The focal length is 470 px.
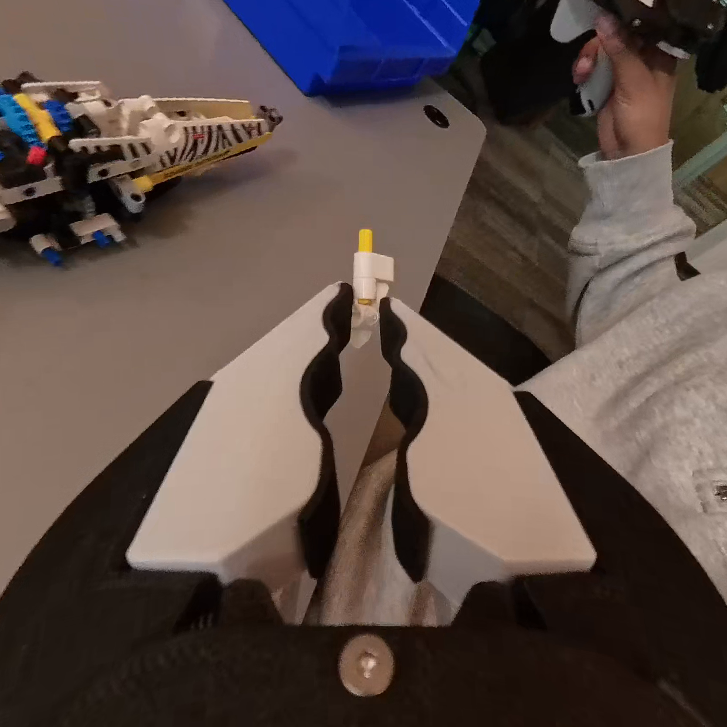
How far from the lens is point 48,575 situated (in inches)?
2.54

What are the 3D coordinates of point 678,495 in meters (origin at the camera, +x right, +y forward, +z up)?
(0.148, 0.221, -0.061)

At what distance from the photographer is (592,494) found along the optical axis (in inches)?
2.90

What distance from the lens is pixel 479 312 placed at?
48.1 centimetres

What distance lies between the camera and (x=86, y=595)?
0.06m

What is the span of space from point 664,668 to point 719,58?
0.47 m

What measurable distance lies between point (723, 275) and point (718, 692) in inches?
12.73

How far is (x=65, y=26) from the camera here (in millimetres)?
308

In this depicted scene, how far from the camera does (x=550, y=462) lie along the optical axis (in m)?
0.08

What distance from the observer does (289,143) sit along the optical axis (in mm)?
367

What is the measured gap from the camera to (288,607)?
0.21m

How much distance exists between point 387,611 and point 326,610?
0.03 meters

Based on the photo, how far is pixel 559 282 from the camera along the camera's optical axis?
1.96 metres

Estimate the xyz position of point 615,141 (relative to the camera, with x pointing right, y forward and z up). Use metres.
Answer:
(0.224, 0.404, 0.199)

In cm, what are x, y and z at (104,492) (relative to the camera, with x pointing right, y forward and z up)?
(-4.0, 7.5, -2.0)

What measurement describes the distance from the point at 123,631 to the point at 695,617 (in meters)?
0.07
